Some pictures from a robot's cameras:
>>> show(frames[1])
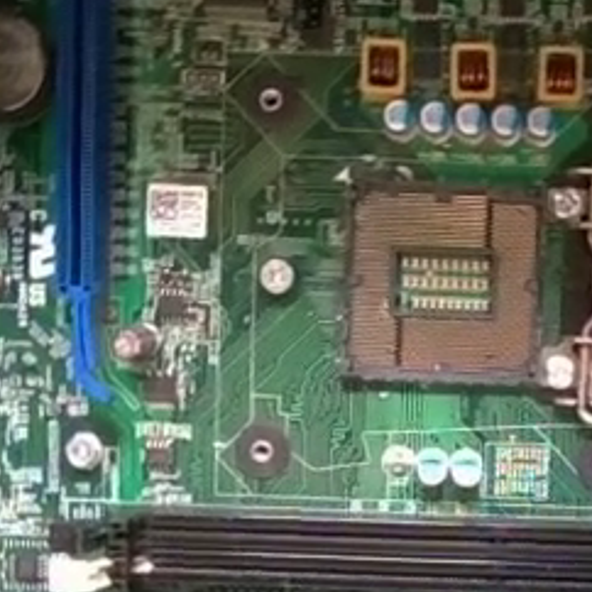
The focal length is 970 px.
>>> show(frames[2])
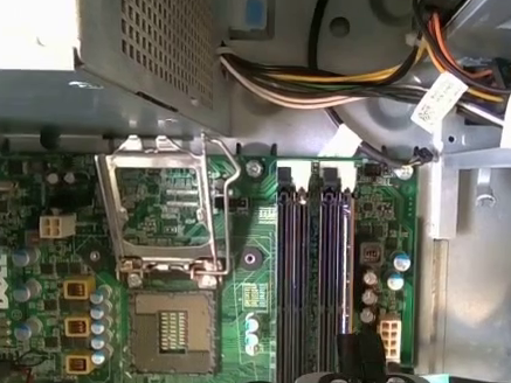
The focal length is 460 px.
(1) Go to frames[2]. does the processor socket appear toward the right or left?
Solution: left
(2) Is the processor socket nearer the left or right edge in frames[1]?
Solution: right
